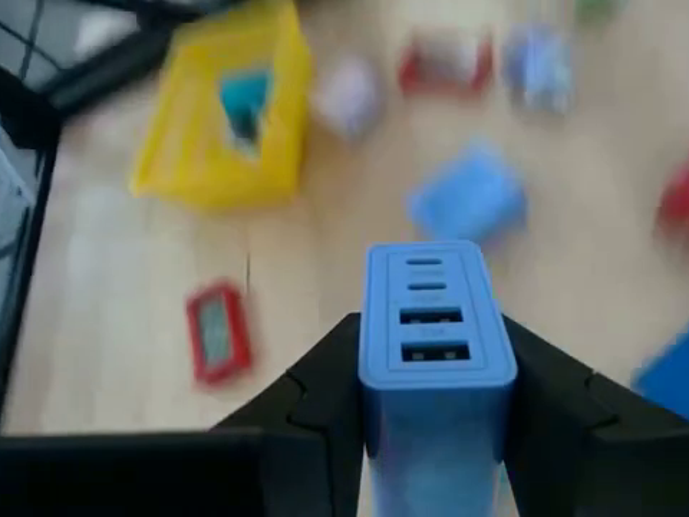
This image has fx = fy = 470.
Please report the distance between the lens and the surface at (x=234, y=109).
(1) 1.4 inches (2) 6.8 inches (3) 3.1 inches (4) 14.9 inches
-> 4
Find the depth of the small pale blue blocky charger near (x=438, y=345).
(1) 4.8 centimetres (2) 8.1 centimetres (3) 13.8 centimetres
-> 2
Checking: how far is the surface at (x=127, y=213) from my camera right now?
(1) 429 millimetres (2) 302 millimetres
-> 1
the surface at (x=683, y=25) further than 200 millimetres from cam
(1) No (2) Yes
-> 2
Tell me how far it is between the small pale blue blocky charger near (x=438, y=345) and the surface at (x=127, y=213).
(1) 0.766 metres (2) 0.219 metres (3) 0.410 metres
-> 3
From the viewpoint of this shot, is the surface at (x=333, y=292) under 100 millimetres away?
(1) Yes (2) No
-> 2
